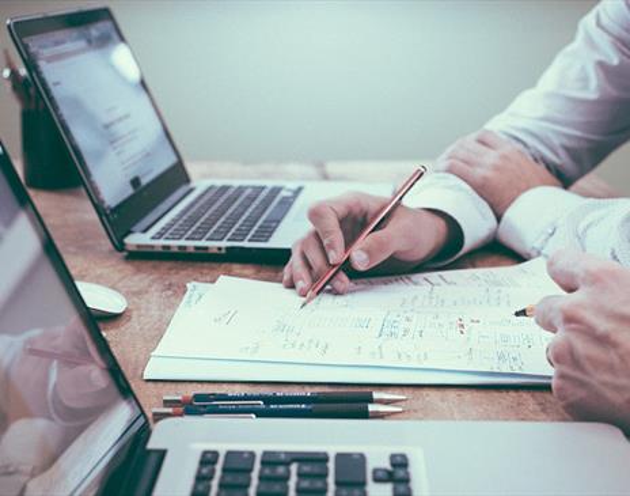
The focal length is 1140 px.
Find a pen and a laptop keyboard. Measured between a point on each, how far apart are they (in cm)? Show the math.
Pen: at (285, 412), depth ≈ 63.4 cm
Laptop keyboard: at (231, 215), depth ≈ 94.5 cm
Gap in the image plane ≈ 13.0 cm
Depth gap = 94.5 - 63.4 = 31.1 cm
Total distance = √(gap in the image plane² + depth gap²) = √(13.0² + 31.1²) = 33.7 cm
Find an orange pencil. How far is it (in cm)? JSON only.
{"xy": [364, 234], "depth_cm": 80.6}
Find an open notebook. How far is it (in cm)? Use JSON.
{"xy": [364, 333], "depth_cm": 71.7}
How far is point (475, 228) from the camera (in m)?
0.886
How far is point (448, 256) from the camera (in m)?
0.867
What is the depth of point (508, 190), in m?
0.955
